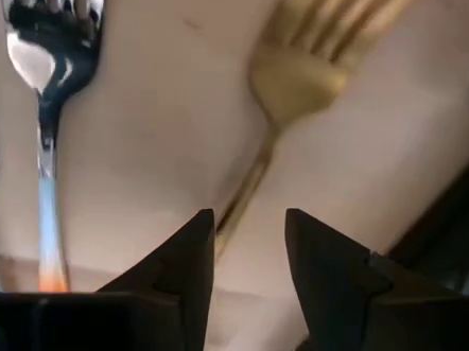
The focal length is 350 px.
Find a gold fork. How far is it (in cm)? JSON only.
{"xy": [342, 5], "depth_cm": 7.8}
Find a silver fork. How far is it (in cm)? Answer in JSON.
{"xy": [53, 36], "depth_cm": 7.8}
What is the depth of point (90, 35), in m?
0.08
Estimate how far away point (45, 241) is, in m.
0.11
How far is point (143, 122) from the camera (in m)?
0.09
